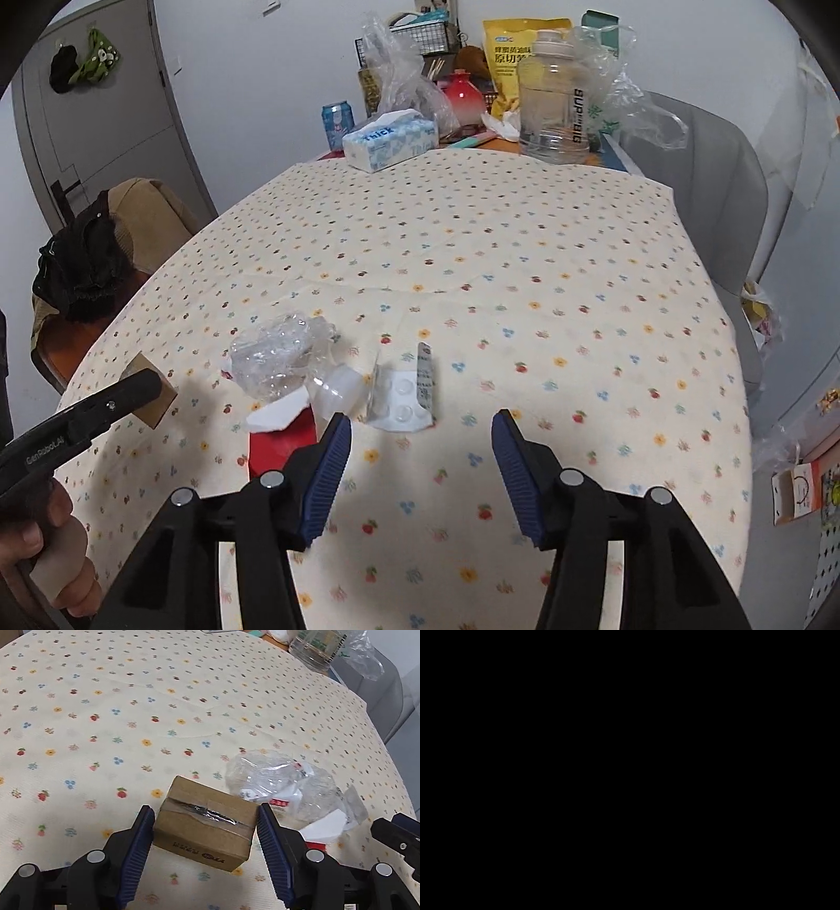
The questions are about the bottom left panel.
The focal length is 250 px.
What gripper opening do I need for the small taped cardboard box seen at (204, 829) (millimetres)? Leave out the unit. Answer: 45
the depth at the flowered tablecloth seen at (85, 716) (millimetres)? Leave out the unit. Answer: 198
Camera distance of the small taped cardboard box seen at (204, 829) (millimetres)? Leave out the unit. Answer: 106
